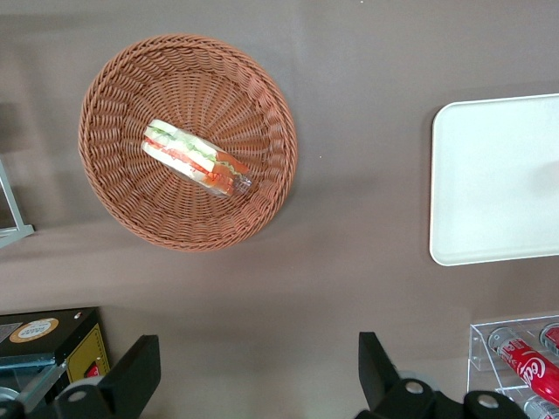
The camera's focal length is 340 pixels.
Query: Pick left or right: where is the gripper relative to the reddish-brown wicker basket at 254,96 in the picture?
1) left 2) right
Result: 2)
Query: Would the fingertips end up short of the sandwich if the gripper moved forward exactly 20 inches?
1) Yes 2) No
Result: 2)
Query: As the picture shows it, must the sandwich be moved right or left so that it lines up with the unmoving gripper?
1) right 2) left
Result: 1)
